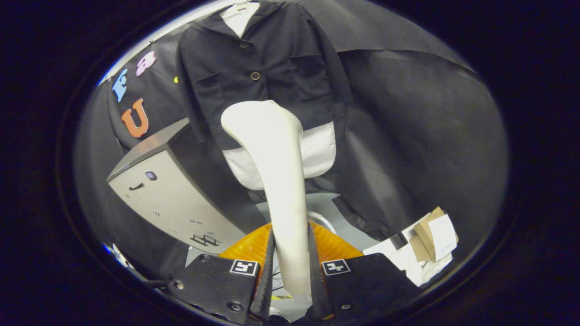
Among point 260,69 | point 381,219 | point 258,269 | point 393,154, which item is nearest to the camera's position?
point 258,269

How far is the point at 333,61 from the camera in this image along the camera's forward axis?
0.23 metres

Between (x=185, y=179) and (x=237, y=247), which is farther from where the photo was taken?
(x=185, y=179)

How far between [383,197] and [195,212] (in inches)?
35.74

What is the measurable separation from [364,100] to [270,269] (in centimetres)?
73.4

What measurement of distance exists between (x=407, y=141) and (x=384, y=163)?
0.22 meters

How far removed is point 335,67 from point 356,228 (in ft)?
3.50

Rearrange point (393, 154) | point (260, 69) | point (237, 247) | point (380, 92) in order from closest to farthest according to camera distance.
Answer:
point (237, 247) → point (260, 69) → point (380, 92) → point (393, 154)

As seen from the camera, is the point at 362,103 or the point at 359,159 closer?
the point at 362,103

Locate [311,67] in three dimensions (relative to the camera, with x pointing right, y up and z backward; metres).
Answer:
(0.035, 0.231, -0.234)

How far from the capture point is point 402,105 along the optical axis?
1.243 ft

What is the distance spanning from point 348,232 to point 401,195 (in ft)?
1.62

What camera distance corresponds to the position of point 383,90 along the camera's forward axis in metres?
0.42

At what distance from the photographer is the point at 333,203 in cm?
111.1

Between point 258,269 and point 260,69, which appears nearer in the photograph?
point 258,269

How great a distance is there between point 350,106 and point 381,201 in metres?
0.66

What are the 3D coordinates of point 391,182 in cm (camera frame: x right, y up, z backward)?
(51.3, -10.3, -64.2)

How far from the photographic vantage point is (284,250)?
0.330ft

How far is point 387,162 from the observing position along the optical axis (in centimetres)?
62.6

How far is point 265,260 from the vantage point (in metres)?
0.07

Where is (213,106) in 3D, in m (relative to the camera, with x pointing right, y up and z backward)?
(-0.178, 0.150, -0.262)

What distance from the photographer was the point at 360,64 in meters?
0.41

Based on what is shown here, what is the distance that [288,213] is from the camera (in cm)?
11.2
